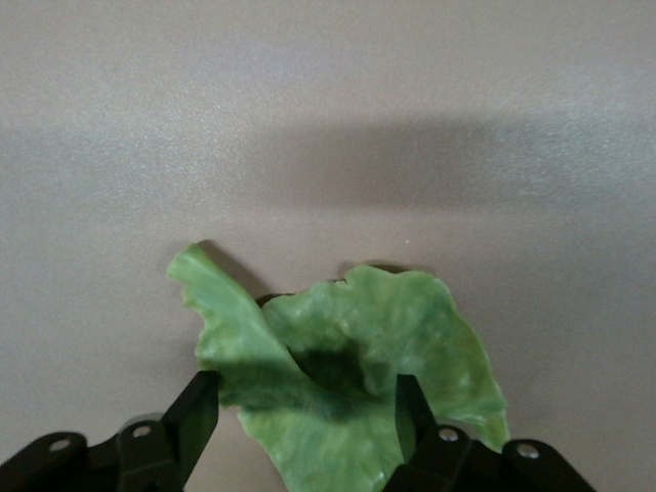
How far from the camera would you say pixel (539, 434) is? Answer in a sentence.

Pixel (539, 434) sits about 17 cm away.

Say which is nearer to the lens: pixel (257, 459) or pixel (205, 337). Tell me briefly.

Looks like pixel (205, 337).

Pixel (219, 292) is how far from the camera? Answer in a sentence.

I'd estimate 14 cm.

